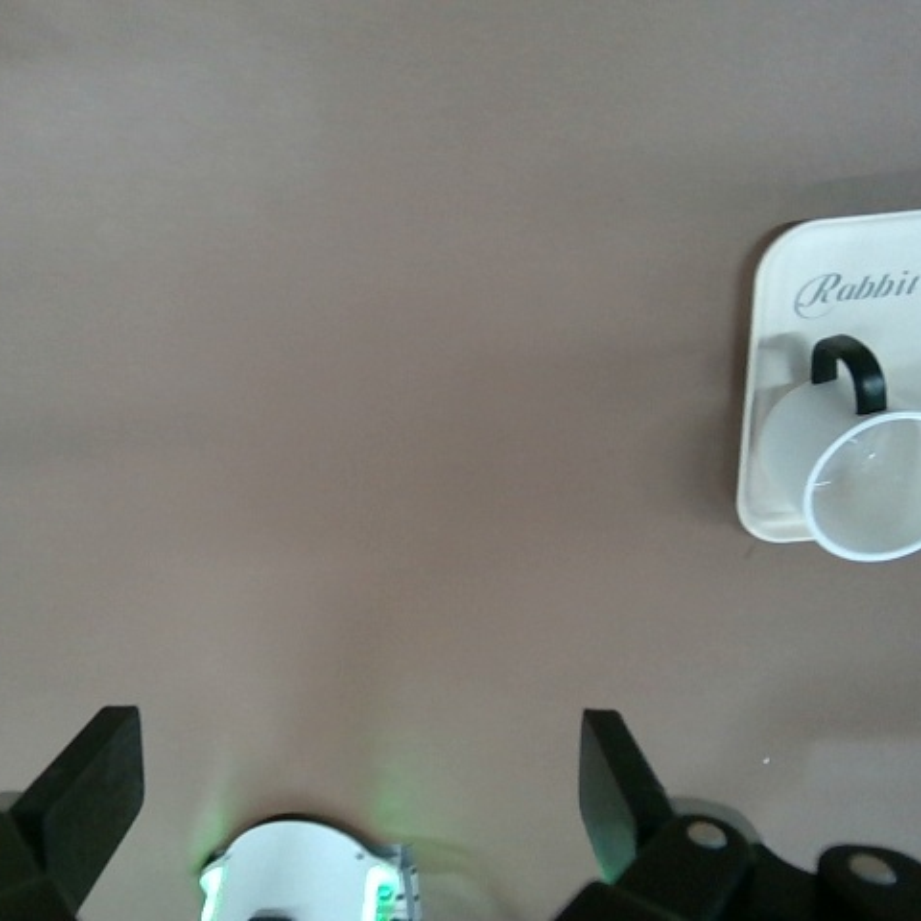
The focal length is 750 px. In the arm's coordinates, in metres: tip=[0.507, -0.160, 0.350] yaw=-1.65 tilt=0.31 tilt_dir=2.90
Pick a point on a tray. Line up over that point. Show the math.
Tray: at (774, 367)
Spot straight below the gripper: (417, 354)
Offset right in the picture ≈ 0.233 m
Offset up in the picture ≈ -0.010 m
Picture right, in the arm's axes = (cos(yaw), sin(yaw)) = (cos(-1.65), sin(-1.65)) = (-0.079, -0.997)
Picture up, in the arm's axes = (-sin(yaw), cos(yaw)) = (0.997, -0.079)
Move = offset right · picture right + offset up · picture up = 0.233 · (-0.079, -0.997) + (-0.010) · (0.997, -0.079) = (-0.028, -0.232) m
Goal = tip + move = (0.507, -0.160) + (-0.028, -0.232) = (0.479, -0.392) m
Distance to move = √((-0.028)² + (-0.232)²) = 0.234 m
Lined up before moving (within 0.02 m)? 0.234 ≥ 0.02, so no
